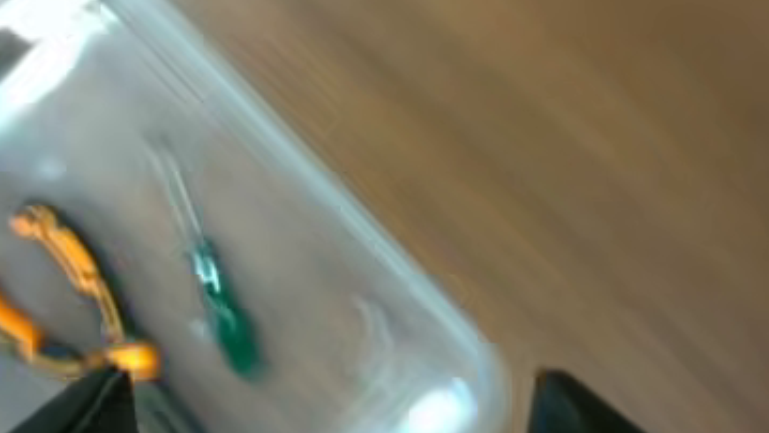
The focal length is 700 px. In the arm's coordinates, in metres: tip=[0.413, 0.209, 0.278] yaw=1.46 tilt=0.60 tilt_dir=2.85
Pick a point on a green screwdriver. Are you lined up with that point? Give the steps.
Green screwdriver: at (228, 318)
Going straight down, the gripper lands at: (270, 291)
Offset right in the picture ≈ -0.023 m
Offset up in the picture ≈ -0.015 m
Picture right, in the arm's axes = (cos(yaw), sin(yaw)) = (cos(1.46), sin(1.46)) = (0.111, 0.994)
Picture up, in the arm's axes = (-sin(yaw), cos(yaw)) = (-0.994, 0.111)
Move = offset right × picture right + offset up × picture up = -0.023 × (0.111, 0.994) + (-0.015) × (-0.994, 0.111) = (0.012, -0.025) m
New position = tip + move = (0.413, 0.209) + (0.012, -0.025) = (0.425, 0.184) m
Length of the move = √(0.012² + (-0.025)²) = 0.028 m
Lined up (within 0.02 m)? 0.028 ≥ 0.02, so no
